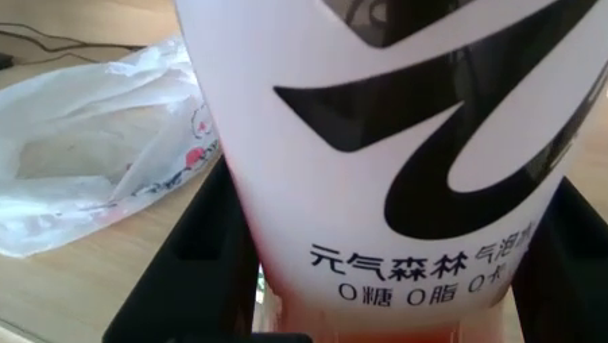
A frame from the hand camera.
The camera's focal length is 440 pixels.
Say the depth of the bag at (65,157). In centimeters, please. 51.9 cm
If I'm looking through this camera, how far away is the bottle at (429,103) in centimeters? 5.2 cm
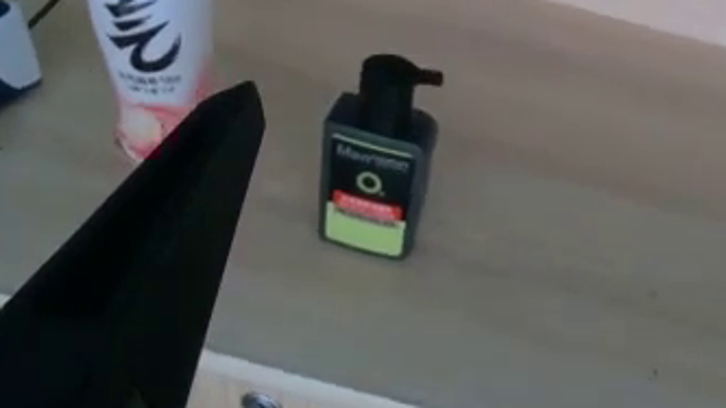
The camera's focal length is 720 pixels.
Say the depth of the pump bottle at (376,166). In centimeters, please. 42.8 cm
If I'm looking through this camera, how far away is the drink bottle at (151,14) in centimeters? 38.9 cm
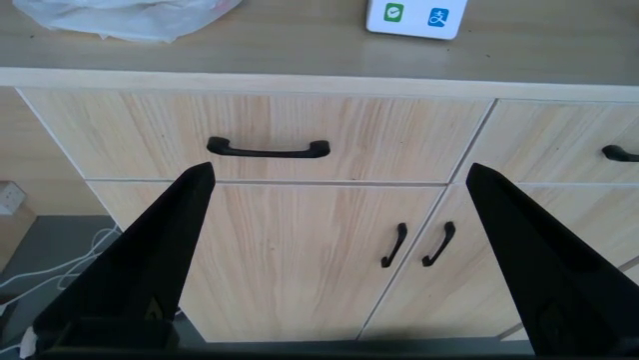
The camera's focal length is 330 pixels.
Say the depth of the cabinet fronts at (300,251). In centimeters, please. 54.6 cm
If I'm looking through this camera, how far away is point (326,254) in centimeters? 55.5 cm
